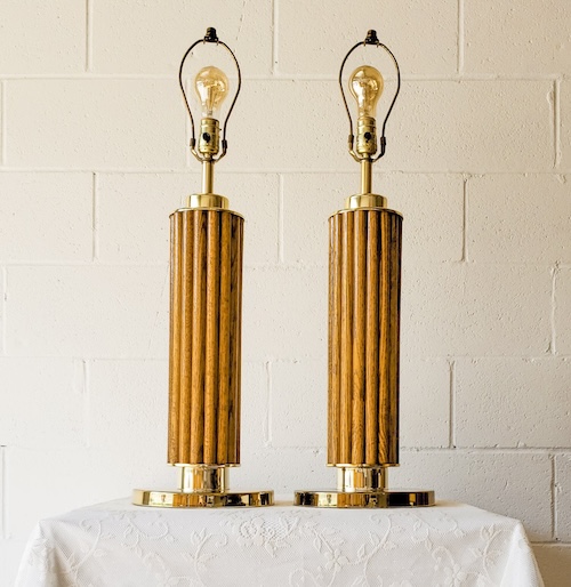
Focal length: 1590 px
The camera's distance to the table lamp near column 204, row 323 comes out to 9.5 ft.
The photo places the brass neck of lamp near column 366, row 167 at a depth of 9.9 ft.
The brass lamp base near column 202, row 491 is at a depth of 9.4 ft.
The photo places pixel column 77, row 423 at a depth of 11.2 ft.
